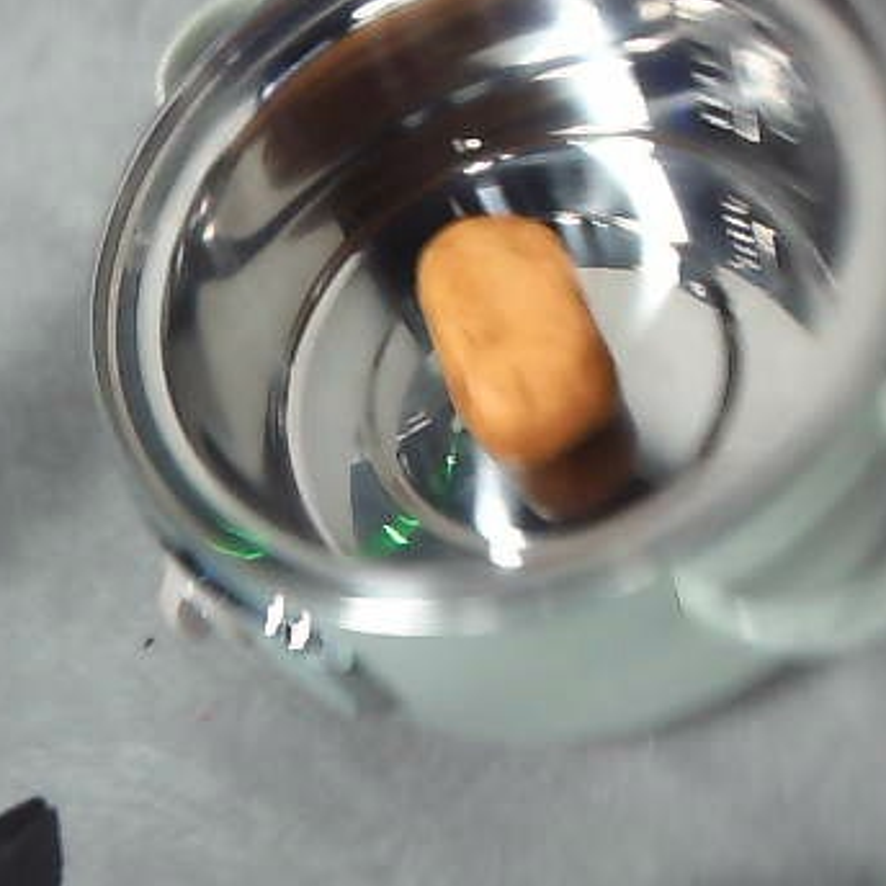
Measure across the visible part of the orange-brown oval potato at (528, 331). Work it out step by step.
True size ≈ 4.7 cm
Opposite edges: (442, 366), (585, 308)
Apparent size = sqrt((585 - 442)^2 + (366 - 308)^2) = 154 px
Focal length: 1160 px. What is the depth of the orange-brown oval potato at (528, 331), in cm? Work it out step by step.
Depth = focal length * true size / apparent size = 1160 * 4.7 / 154 = 35.4 cm
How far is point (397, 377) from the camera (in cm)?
42.4
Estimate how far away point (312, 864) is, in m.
0.407
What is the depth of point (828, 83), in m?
0.318
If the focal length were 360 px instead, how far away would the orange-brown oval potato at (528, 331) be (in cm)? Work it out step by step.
Depth = focal length * true size / apparent size = 360 * 4.7 / 154 = 11.0 cm
